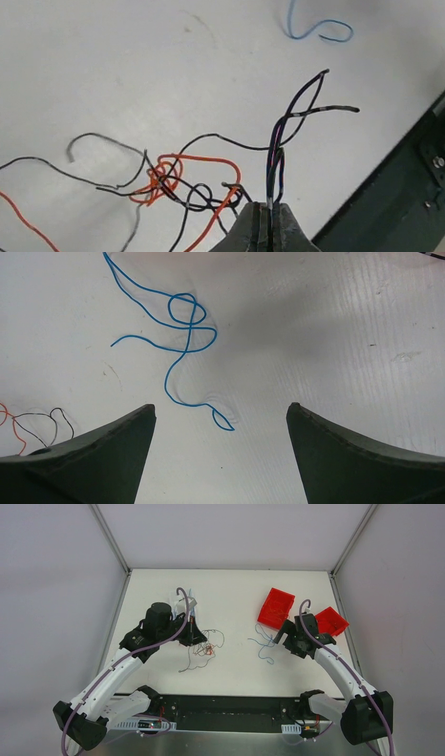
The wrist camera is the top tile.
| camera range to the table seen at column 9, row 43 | 32.5 cm |
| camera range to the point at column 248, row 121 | 39.3 cm |
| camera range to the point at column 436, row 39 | 51.5 cm |
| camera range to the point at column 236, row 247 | 9.7 cm |
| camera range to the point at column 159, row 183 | 34.9 cm |
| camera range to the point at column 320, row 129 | 42.5 cm |
